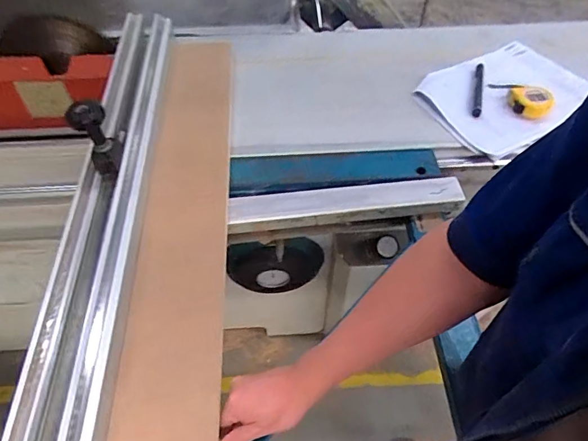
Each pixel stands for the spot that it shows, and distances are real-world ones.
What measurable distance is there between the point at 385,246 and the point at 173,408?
1.832ft

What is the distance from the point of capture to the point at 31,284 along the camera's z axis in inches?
44.38

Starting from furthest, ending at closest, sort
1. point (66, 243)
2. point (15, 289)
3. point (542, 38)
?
point (15, 289) > point (542, 38) > point (66, 243)

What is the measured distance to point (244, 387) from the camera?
52.0cm

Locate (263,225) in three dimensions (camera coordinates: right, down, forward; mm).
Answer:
(-47, 8, 693)

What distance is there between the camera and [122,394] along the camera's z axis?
1.618 feet

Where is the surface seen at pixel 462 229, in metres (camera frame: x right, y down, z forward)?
(0.151, 0.008, 0.400)

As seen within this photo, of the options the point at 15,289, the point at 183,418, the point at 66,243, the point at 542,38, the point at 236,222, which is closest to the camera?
the point at 183,418

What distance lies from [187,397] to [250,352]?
960mm

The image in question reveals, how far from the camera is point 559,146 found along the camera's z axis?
0.31 m

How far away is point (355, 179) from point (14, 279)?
89.7 centimetres

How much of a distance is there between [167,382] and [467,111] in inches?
26.46

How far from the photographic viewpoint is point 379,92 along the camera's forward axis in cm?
93.5

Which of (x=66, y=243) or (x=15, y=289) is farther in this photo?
(x=15, y=289)

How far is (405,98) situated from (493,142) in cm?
24.7

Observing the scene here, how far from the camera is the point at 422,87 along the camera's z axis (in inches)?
32.89

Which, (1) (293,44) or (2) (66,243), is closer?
(2) (66,243)

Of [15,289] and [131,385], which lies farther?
[15,289]

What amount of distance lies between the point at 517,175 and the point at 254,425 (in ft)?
1.25

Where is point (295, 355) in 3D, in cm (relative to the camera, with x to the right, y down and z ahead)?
(0.4, 44.8, 148.2)

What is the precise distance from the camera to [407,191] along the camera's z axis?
2.318 feet

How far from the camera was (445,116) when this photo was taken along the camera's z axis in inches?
31.61

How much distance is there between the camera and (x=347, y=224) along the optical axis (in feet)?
2.38
